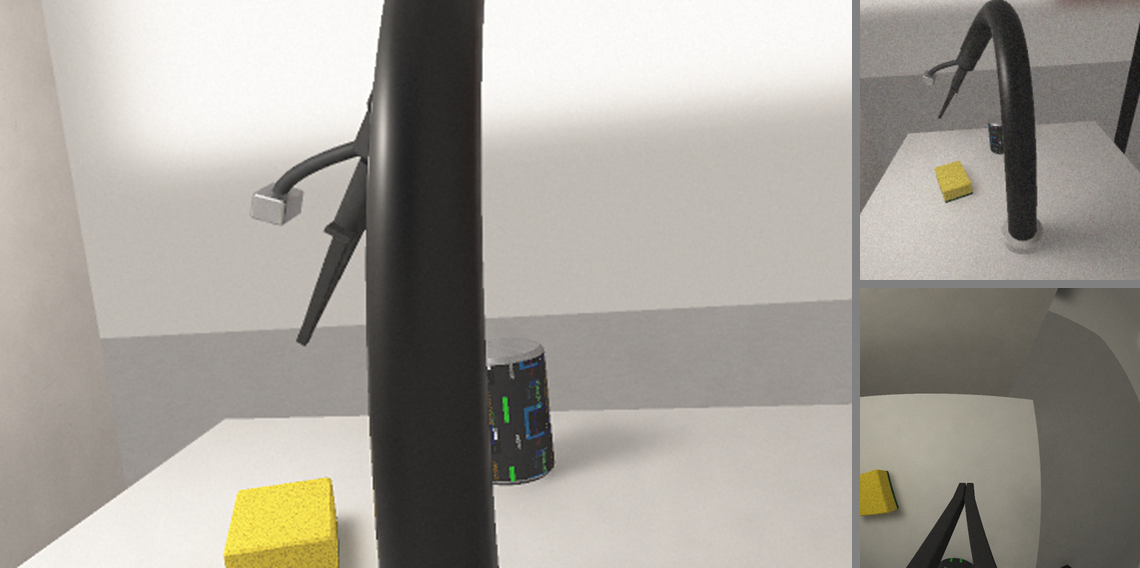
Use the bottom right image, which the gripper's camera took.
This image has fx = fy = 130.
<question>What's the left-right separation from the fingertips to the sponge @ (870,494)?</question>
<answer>17.9cm to the left</answer>
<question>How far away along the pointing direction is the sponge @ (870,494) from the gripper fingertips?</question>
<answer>approximately 3.1cm</answer>
